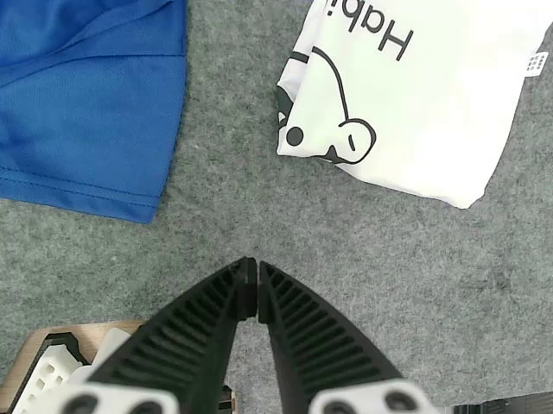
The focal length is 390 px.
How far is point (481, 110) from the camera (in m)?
0.24
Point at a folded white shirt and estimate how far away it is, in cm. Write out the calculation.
Location: (423, 95)
Endpoints: (295, 46), (515, 107)
Size in pixels = √((515 - 295)² + (107 - 46)²) = 228 px
Physical size ≈ 14.1 cm
Distance from the camera = focal length × physical size / size in pixels = 390 × 14.1 / 228 = 24.1 cm
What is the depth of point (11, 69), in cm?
20.4
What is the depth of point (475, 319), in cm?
30.3
